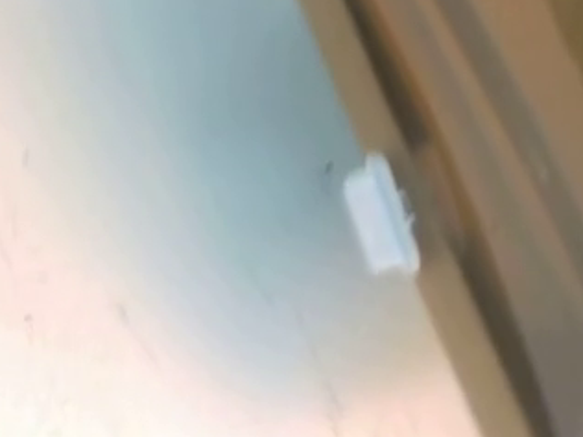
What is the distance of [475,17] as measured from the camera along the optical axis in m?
0.292

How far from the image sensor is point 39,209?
440mm

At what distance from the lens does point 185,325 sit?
1.500 ft

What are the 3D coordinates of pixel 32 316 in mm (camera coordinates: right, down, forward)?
(-98, 37, 422)

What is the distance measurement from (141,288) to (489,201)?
190 mm

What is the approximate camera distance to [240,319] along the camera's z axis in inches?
18.66

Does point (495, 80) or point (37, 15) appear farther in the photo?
point (37, 15)

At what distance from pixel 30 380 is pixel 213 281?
0.094m

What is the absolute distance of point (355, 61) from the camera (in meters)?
0.339

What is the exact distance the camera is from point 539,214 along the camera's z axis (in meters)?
0.290

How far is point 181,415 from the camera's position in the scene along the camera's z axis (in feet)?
1.449

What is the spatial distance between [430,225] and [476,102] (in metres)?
0.044

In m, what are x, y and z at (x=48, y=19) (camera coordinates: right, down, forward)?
(-0.105, -0.086, 0.476)

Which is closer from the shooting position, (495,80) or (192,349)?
(495,80)

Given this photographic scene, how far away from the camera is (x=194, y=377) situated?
451 mm

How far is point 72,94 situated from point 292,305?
0.434ft

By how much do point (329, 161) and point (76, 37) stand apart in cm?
13.5

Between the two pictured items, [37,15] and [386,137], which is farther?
[37,15]

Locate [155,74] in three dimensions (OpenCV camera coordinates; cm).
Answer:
(-6.1, -6.5, 49.7)

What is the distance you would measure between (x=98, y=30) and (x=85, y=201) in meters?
0.085

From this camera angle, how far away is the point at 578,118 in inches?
10.46
